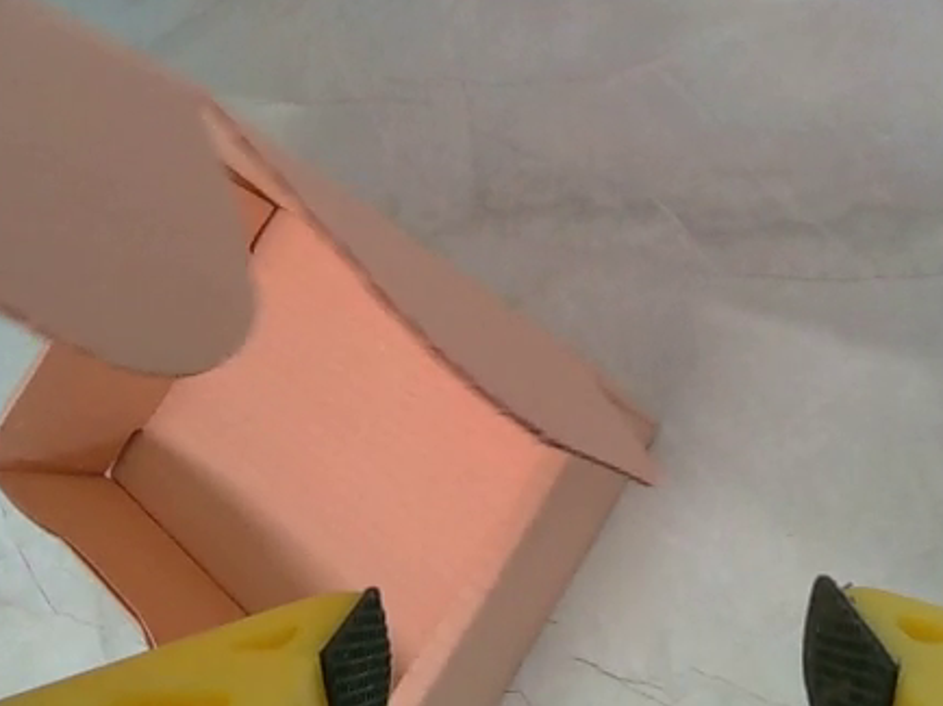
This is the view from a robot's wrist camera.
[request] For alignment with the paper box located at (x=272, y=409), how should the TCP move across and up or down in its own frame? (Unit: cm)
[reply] 9 centimeters left, then 6 centimeters down.
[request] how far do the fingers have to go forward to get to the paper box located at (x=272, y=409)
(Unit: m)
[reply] 0.14 meters.
